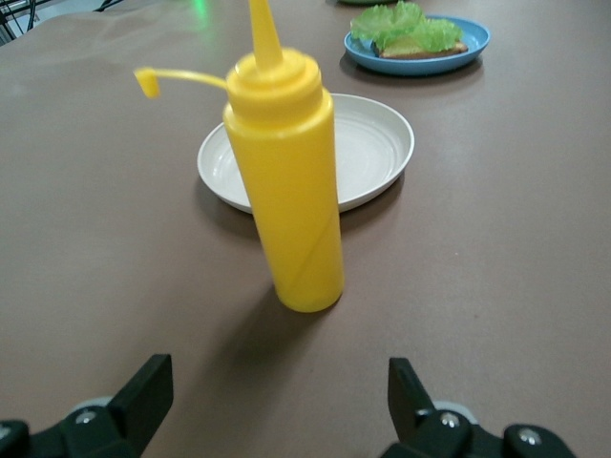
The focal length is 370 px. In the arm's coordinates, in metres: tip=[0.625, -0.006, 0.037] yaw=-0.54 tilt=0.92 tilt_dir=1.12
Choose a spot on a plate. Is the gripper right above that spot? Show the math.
Plate: pixel (374, 137)
Going straight down, the gripper lands at: (296, 403)
Error right in the image ≈ 0.075 m
Error up in the image ≈ 0.247 m
Image right, in the arm's axes = (cos(yaw), sin(yaw)) = (cos(-0.54), sin(-0.54)) = (0.858, -0.514)
Image up, in the arm's axes = (-sin(yaw), cos(yaw)) = (0.514, 0.858)
Move = error right × image right + error up × image up = 0.075 × (0.858, -0.514) + 0.247 × (0.514, 0.858) = (0.191, 0.173) m
Goal = tip + move = (0.625, -0.006) + (0.191, 0.173) = (0.816, 0.167) m
Length of the move = √(0.191² + 0.173²) = 0.258 m
Lined up (within 0.02 m)? 0.258 ≥ 0.02, so no
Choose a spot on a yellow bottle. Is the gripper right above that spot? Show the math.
Yellow bottle: pixel (279, 110)
Going straight down, the gripper lands at: (296, 403)
Error right in the image ≈ 0.011 m, ignoring height (the point only appears left of the landing spot because of the viewpoint)
Error up in the image ≈ 0.050 m
Image right, in the arm's axes = (cos(yaw), sin(yaw)) = (cos(-0.54), sin(-0.54)) = (0.858, -0.514)
Image up, in the arm's axes = (-sin(yaw), cos(yaw)) = (0.514, 0.858)
Move = error right × image right + error up × image up = 0.011 × (0.858, -0.514) + 0.050 × (0.514, 0.858) = (0.035, 0.037) m
Goal = tip + move = (0.625, -0.006) + (0.035, 0.037) = (0.660, 0.031) m
Length of the move = √(0.035² + 0.037²) = 0.051 m
Lined up (within 0.02 m)? 0.051 ≥ 0.02, so no
